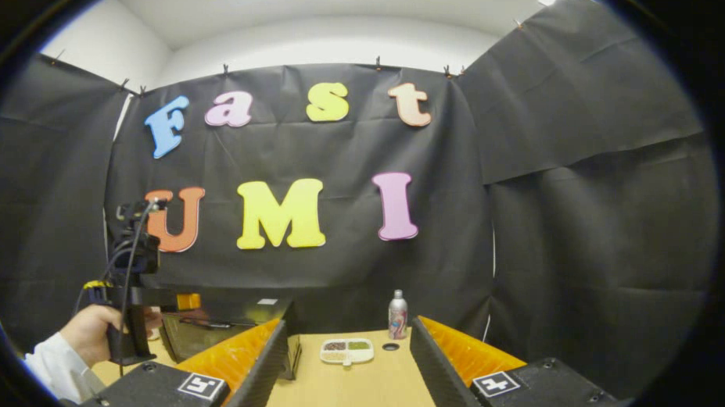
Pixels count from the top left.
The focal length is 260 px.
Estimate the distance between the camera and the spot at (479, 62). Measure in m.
0.960 meters

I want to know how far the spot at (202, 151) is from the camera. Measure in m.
0.898 meters

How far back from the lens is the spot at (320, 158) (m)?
1.000 meters

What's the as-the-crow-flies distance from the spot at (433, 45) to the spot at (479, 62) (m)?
0.732 meters

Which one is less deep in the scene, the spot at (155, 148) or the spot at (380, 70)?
The spot at (155, 148)

